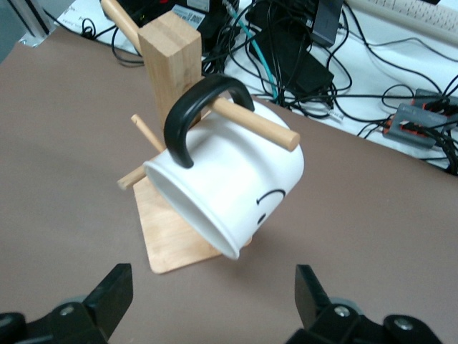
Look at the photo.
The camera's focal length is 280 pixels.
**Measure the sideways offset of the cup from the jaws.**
right 0.7 cm

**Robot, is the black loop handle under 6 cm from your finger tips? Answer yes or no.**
no

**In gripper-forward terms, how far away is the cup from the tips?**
approx. 1.1 cm

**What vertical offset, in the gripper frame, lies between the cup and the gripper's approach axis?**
up 5.3 cm

